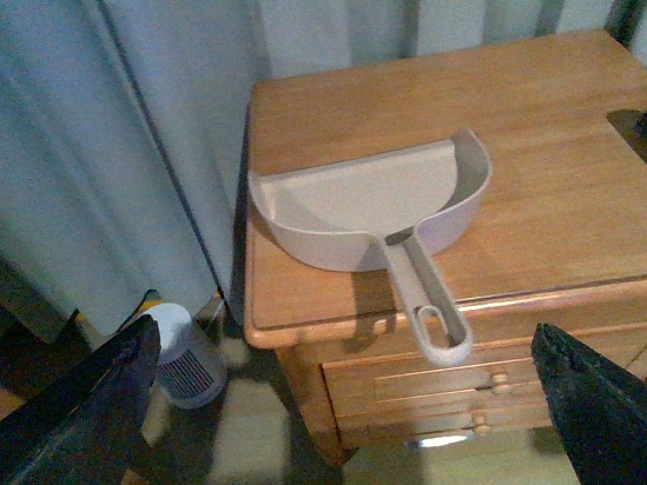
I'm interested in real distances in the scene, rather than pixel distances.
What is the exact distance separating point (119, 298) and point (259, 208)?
53.9cm

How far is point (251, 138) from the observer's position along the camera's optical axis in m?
0.557

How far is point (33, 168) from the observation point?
0.652 metres

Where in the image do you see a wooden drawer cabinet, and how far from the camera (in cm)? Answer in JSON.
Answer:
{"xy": [494, 383], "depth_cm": 52.6}

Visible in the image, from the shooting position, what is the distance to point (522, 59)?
0.564m

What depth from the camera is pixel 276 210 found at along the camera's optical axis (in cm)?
47.4

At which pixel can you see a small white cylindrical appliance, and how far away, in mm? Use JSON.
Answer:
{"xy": [186, 360], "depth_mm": 764}

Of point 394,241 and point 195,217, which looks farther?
point 195,217

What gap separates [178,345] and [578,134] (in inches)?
24.56

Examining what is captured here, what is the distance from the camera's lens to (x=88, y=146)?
621 mm

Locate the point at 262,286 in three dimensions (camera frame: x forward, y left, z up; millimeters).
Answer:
(422, 55, -40)

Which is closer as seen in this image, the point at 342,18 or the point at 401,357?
the point at 401,357

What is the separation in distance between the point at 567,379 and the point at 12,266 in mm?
894

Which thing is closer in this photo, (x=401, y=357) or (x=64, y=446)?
(x=64, y=446)

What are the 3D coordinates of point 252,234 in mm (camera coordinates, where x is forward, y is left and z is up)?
(465, 70, 8)

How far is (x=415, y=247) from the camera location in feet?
1.183

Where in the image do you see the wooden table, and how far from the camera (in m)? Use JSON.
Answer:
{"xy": [563, 219], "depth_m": 0.420}

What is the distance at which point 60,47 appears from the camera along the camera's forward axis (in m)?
0.536

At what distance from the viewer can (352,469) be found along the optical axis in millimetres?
760

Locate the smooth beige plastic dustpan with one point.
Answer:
[375,201]

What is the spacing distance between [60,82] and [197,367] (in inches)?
19.15
